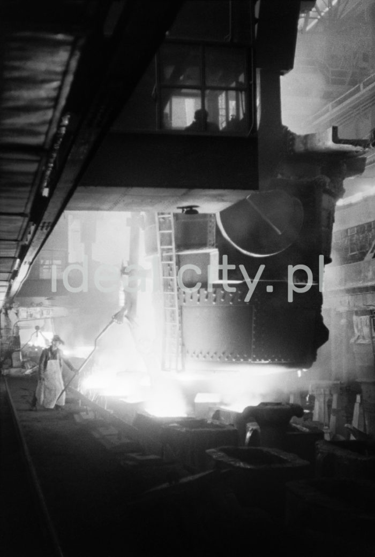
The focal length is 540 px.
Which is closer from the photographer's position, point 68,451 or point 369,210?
point 68,451

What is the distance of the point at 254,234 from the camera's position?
837 cm

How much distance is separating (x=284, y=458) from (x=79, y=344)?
95.6 feet

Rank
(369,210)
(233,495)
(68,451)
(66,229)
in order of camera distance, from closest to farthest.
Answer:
(233,495) → (68,451) → (369,210) → (66,229)

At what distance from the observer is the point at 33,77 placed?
217 centimetres

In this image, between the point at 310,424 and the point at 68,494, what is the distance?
4.24 metres

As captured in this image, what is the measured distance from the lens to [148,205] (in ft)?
22.5

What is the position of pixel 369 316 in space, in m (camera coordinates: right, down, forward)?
(5.05, 1.05, 15.02)

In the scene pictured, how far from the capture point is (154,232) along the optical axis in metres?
9.25

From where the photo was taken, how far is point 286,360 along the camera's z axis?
28.0ft

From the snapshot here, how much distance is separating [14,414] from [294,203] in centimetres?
886

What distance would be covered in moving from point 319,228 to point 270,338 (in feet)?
6.34

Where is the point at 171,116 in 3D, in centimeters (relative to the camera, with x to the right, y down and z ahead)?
(-20, -209, 700)

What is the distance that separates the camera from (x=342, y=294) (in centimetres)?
1677

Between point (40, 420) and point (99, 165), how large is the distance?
7.90 meters

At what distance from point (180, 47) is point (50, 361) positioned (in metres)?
9.25

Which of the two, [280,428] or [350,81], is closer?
[280,428]

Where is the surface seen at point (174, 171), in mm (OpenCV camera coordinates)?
(-143, -1214, 6148)

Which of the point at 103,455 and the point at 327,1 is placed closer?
the point at 103,455

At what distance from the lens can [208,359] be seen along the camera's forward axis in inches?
338

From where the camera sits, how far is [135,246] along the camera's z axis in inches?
541

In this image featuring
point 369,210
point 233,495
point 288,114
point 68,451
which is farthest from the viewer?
point 288,114

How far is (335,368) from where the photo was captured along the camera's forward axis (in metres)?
17.0
